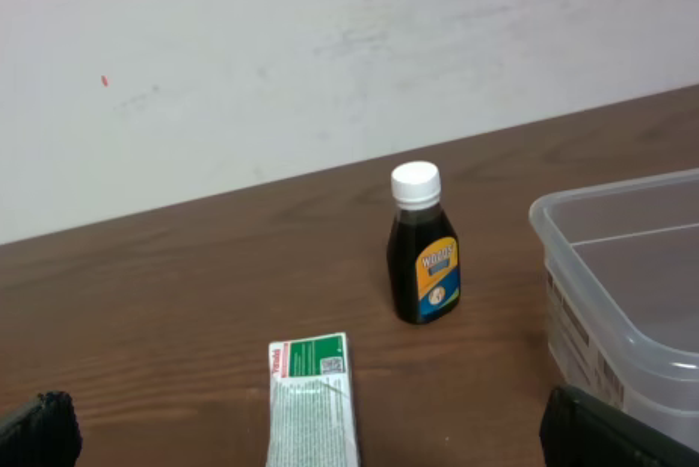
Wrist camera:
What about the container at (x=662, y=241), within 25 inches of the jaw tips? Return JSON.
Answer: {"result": true}
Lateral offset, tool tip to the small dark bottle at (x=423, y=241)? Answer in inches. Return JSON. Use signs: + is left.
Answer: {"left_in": -3.2}
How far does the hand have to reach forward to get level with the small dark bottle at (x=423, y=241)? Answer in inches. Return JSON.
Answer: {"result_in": 8.4}
